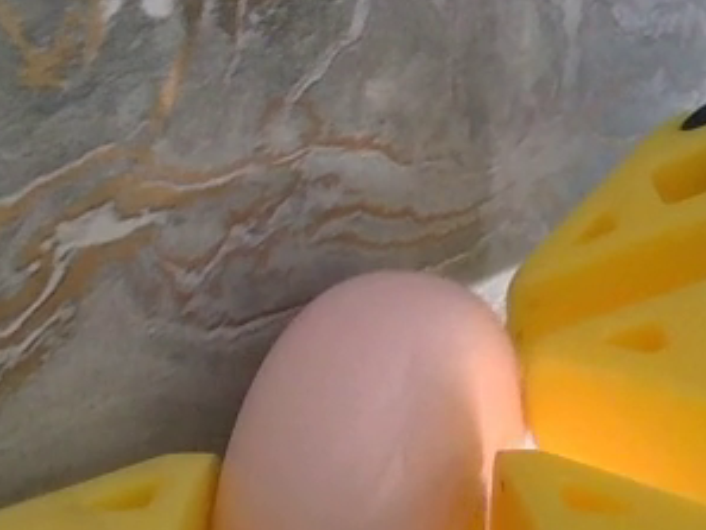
**distance from camera to the case seen at (355, 509)? No need to be exact.**
8 cm

**What's the range from the camera to the point at (429, 381)? No need to be exact.**
9 cm

**Straight-line distance, the point at (481, 405) to the case seen at (355, 509)? No need to be exact.**
2 cm

**Estimate the camera's range to the point at (179, 34). No need to be exact.**
9 cm

